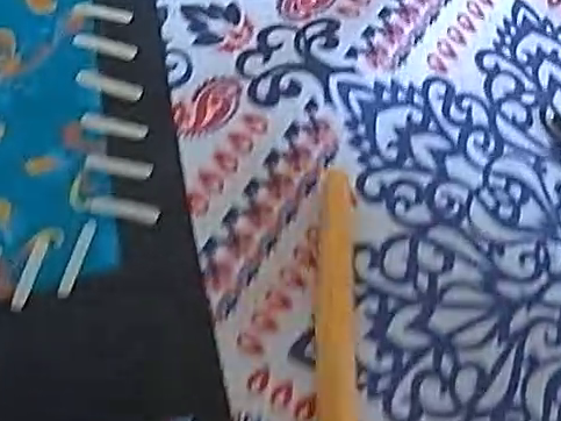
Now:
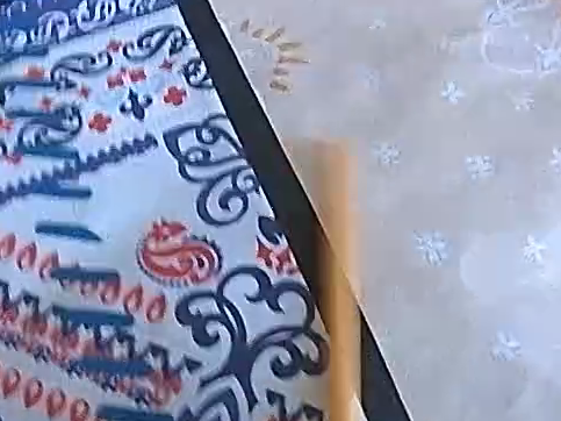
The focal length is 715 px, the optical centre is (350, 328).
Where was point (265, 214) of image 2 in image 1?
out of view
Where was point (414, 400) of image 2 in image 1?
out of view
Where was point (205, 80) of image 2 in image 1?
out of view
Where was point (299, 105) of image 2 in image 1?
out of view
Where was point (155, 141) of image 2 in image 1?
out of view
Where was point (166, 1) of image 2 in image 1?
out of view
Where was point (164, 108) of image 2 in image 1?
out of view
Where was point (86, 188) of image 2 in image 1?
out of view
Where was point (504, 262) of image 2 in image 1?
out of view
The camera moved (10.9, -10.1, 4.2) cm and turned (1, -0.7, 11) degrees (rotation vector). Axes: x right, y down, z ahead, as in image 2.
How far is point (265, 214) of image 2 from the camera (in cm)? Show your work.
Same point in image 1: out of view, so can't triangulate
Estimated depth ≈ 14.1 cm
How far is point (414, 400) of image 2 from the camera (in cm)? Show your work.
Same point in image 1: out of view, so can't triangulate
Estimated depth ≈ 13.5 cm
